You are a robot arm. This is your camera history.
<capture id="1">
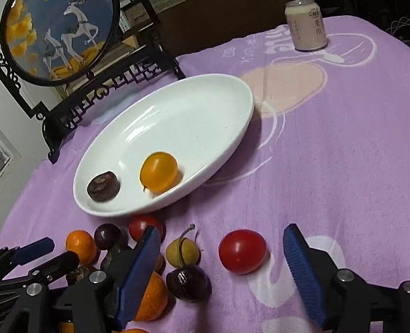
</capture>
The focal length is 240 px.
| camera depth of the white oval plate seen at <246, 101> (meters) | 0.26 |
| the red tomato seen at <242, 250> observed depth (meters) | 0.14 |
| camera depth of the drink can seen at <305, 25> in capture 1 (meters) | 0.32 |
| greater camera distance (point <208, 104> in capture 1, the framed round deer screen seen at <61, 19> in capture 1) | framed round deer screen seen at <61, 19> in capture 1 |
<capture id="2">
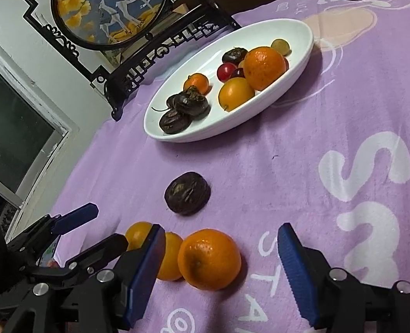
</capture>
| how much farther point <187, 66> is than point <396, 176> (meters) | 0.29 |
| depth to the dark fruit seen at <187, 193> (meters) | 0.20 |
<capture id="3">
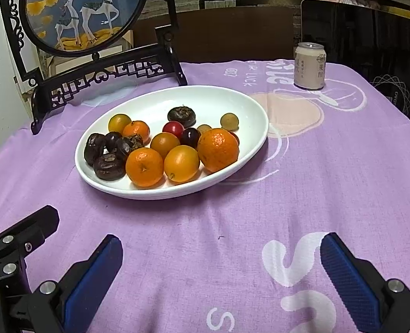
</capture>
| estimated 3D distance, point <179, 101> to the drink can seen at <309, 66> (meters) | 0.25 |
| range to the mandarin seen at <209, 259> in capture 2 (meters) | 0.13 |
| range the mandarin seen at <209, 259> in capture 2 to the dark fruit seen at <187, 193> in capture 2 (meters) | 0.08 |
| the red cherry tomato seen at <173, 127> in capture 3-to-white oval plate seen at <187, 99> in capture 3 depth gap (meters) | 0.09 |
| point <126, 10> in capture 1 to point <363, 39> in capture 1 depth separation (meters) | 0.74 |
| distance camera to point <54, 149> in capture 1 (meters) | 0.52 |
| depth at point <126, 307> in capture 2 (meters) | 0.07 |
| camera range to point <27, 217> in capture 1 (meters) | 0.37 |
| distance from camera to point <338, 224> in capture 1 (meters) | 0.14 |
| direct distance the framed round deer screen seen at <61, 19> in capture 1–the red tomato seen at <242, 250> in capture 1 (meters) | 0.57 |
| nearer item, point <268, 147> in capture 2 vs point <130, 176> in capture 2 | point <268, 147> in capture 2 |
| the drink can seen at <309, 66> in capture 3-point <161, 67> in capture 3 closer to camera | drink can seen at <309, 66> in capture 3 |
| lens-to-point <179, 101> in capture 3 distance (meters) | 0.40 |
